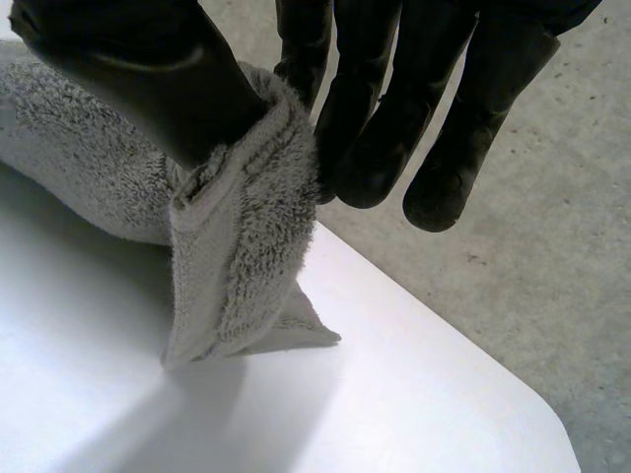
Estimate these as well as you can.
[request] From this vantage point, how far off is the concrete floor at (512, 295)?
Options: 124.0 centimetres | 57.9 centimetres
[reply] 57.9 centimetres
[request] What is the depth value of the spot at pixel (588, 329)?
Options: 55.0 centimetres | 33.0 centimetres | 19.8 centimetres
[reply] 55.0 centimetres
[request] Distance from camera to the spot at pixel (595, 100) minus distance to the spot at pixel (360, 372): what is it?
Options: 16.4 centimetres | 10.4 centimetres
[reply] 10.4 centimetres
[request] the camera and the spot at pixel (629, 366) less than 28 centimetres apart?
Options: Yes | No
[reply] No
